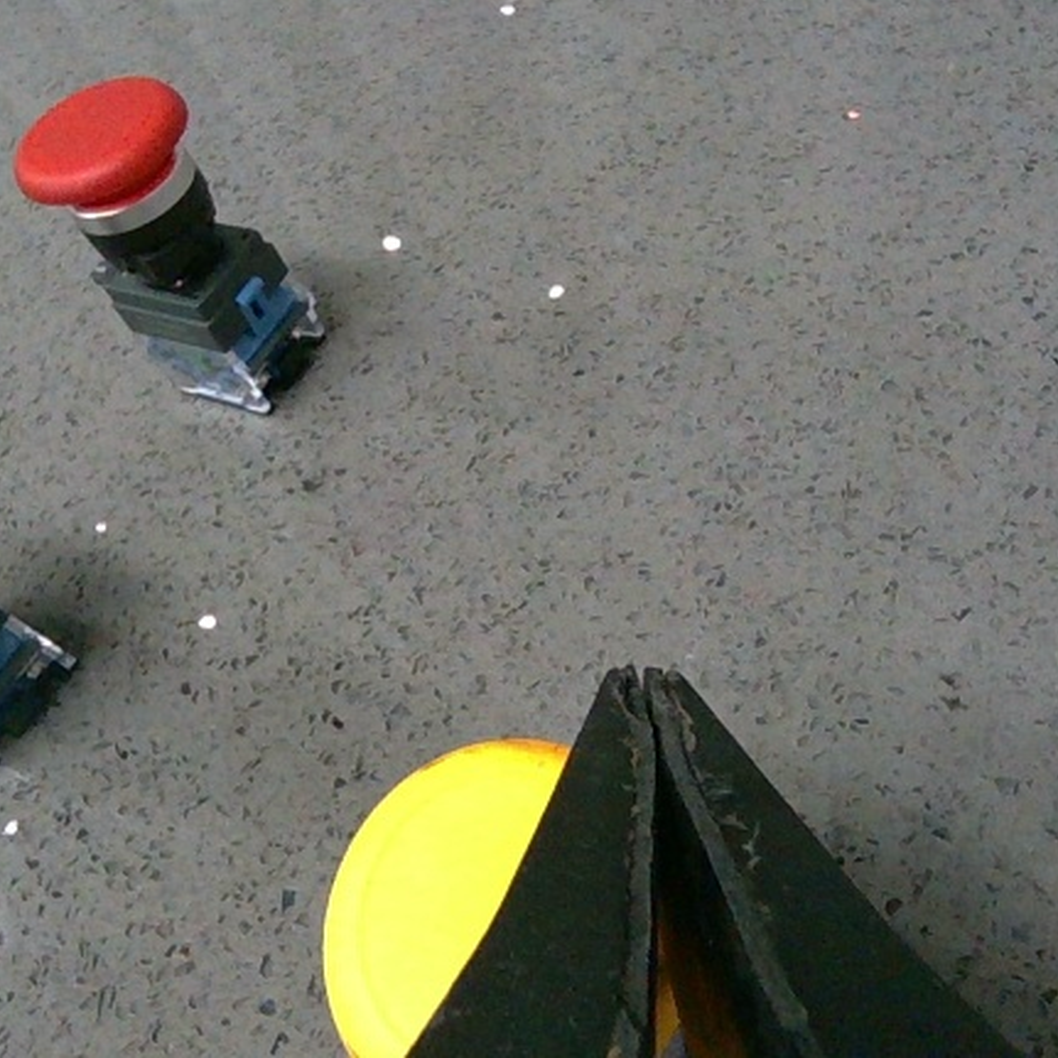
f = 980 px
From the camera's viewpoint, on which side of the red-capped button located at (99, 148) is the yellow cap located at (433, 862) located: left or right? right
Starting at the red-capped button located at (99, 148) in the picture, which direction, left or right, leads horizontally to the yellow cap located at (433, 862)? right
If the true camera distance of the red-capped button located at (99, 148) were mistakenly recorded as the distance of the yellow cap located at (433, 862), would the recorded value for the yellow cap located at (433, 862) be too low or too high? too high
